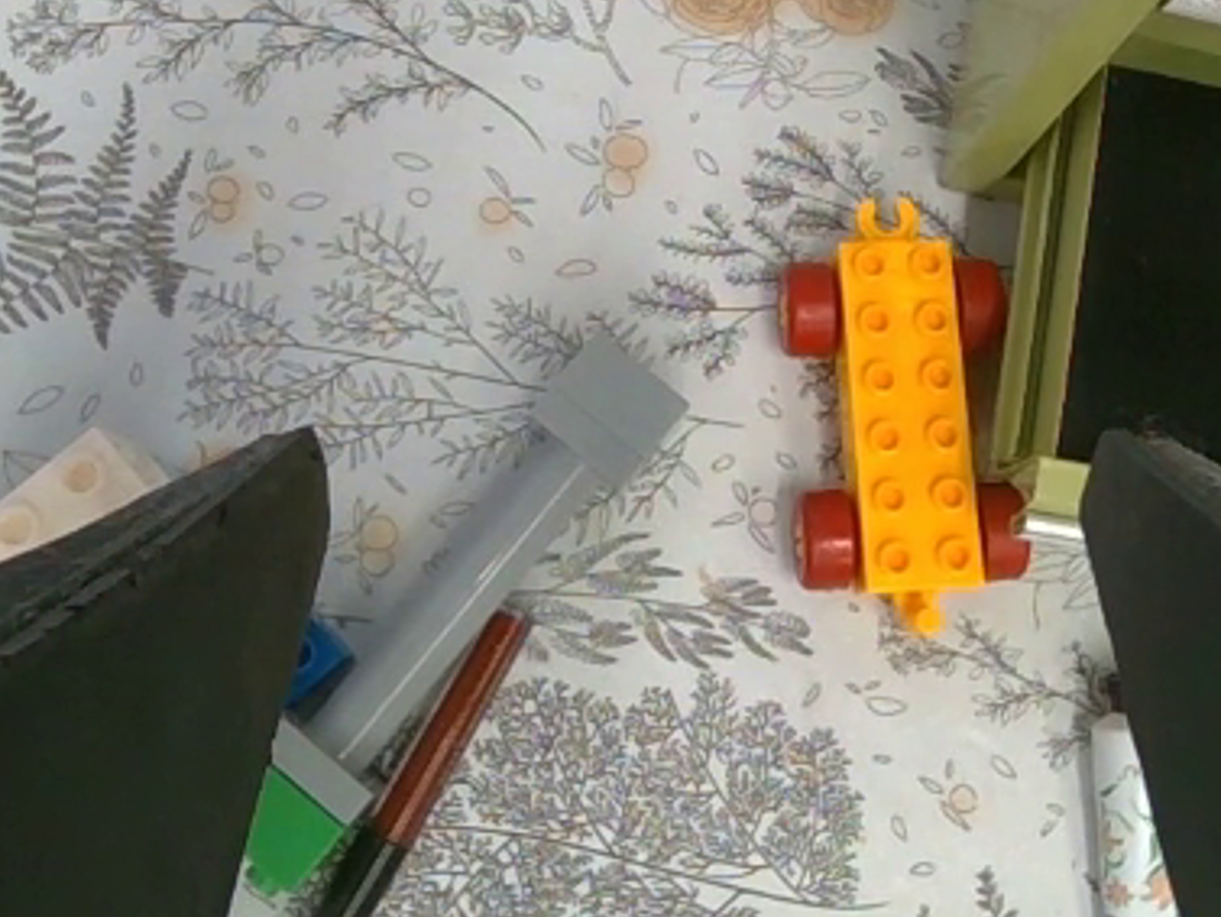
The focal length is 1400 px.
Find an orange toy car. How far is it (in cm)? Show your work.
Pixel: (898, 306)
Endpoints: (890, 226), (918, 630)
Size in the image = √((918 - 890)² + (630 - 226)²) = 405 px
Actual size ≈ 10.9 cm
Distance from the camera = focal length · actual size / size in the image = 1400 · 10.9 / 405 = 37.7 cm
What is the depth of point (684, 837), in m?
0.37
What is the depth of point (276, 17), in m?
0.42
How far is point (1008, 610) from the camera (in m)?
0.39
